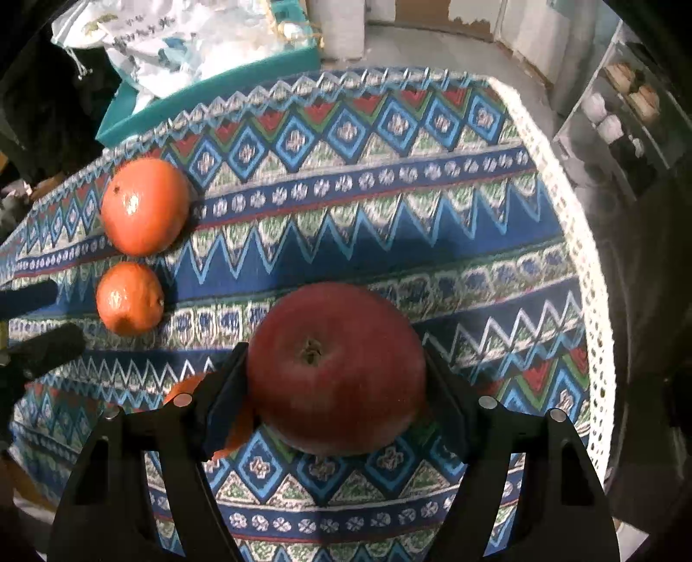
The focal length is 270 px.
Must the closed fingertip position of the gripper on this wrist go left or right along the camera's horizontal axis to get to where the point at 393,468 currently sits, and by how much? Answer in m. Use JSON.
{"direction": "right", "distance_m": 0.030}

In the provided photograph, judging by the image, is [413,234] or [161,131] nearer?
[413,234]

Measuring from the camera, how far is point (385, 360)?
77 mm

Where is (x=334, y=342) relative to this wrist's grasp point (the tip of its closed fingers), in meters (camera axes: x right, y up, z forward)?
(-0.001, 0.018, -0.051)

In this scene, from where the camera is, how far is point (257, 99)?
0.169 metres

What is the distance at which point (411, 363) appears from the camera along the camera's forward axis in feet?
0.268

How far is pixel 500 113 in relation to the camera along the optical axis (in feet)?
0.481

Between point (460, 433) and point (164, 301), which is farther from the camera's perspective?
point (164, 301)

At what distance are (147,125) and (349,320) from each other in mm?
394

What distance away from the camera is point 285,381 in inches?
3.05

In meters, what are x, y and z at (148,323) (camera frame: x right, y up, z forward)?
(-0.111, -0.026, 0.130)

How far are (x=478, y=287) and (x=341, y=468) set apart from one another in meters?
0.123

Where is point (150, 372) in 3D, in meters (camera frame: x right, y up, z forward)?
(-0.126, -0.064, 0.143)

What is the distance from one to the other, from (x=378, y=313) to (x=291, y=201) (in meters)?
0.108

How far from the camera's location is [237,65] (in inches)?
10.00

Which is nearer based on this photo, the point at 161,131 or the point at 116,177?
the point at 116,177

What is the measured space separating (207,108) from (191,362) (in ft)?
0.646

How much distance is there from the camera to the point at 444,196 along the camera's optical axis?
0.150 meters

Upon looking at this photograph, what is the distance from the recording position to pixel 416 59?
2.452 ft

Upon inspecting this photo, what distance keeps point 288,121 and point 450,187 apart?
0.406 ft

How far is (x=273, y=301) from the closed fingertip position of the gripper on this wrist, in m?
0.048

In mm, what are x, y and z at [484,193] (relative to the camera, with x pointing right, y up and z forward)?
(95, 55, 144)

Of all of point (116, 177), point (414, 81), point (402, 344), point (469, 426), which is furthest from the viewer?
point (414, 81)

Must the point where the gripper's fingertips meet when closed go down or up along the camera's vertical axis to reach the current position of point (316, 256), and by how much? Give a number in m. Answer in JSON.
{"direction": "up", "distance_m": 0.050}

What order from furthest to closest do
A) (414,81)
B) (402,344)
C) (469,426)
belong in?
(414,81) → (402,344) → (469,426)

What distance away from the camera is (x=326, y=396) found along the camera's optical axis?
7.3 centimetres

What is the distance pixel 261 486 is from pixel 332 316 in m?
0.120
